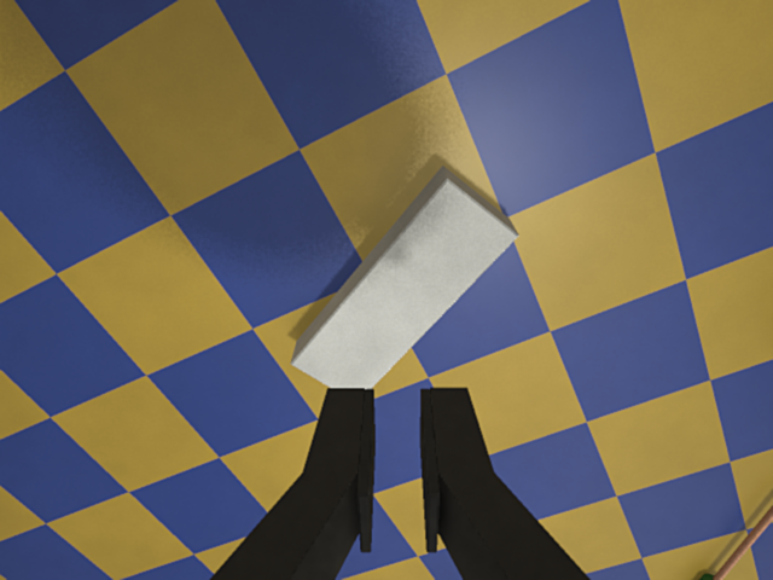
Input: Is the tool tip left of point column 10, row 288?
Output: No
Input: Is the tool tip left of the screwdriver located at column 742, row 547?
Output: Yes
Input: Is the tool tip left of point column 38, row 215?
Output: No
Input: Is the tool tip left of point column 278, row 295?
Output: No
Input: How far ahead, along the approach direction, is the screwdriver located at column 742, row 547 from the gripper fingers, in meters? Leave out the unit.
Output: 0.082
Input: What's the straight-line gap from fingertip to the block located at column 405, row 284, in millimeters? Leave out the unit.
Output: 70
